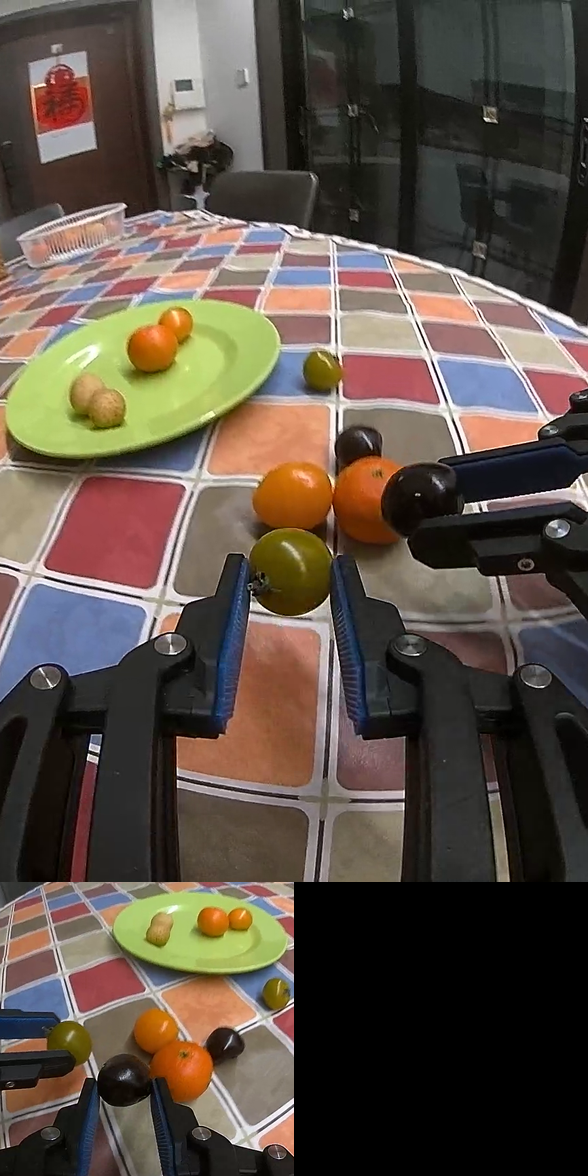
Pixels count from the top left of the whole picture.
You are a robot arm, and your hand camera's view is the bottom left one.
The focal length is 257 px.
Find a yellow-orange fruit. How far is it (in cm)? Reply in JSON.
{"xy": [155, 1030], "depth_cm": 17.2}
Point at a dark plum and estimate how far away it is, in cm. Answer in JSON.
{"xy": [124, 1080], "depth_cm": 10.9}
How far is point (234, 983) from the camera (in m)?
0.236
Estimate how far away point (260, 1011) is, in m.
0.206
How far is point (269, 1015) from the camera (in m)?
0.202
